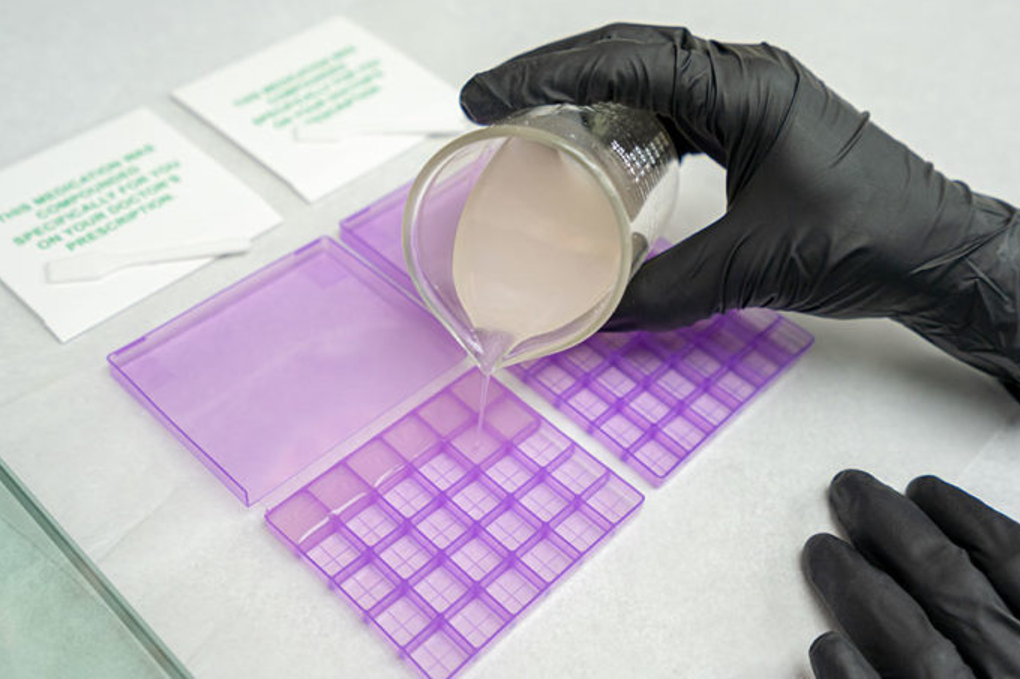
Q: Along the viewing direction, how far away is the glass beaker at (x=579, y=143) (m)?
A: 0.440 m
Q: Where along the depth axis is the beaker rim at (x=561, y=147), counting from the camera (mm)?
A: 404 mm
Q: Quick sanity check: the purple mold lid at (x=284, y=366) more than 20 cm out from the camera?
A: yep
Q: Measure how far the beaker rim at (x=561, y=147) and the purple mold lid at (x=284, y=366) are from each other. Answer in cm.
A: 13.0 cm
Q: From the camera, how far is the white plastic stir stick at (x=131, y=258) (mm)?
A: 505 mm
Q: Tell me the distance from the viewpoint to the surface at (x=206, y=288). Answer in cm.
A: 50.7 cm
